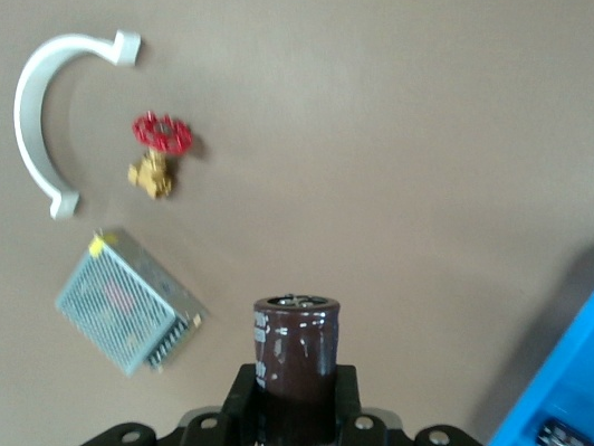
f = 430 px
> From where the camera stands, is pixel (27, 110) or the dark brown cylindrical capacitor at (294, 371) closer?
the dark brown cylindrical capacitor at (294, 371)
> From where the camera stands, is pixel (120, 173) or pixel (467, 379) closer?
pixel (467, 379)
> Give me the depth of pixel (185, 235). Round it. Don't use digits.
eighteen inches
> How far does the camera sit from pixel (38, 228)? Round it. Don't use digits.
twenty inches
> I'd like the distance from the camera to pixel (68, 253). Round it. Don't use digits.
nineteen inches
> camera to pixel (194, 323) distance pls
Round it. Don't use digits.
eighteen inches
